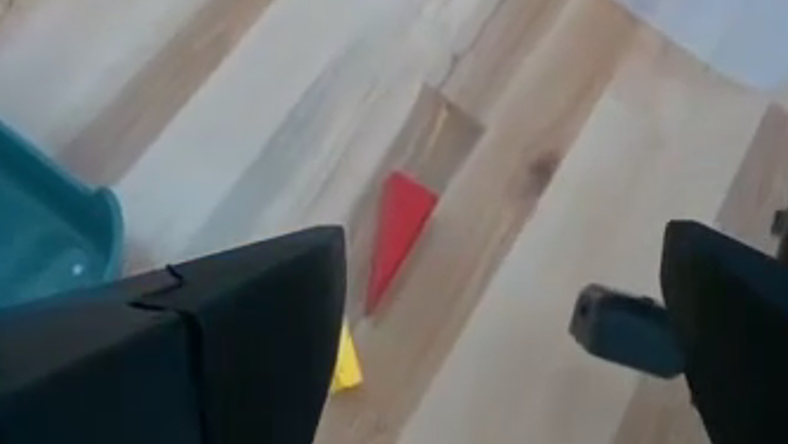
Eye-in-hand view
1. Does reaching the red wedge block near (406, 204) mean moving the hand left or right?
Left.
2. what is distance of the red wedge block near (406, 204) to the camera
Approx. 14.9 in.
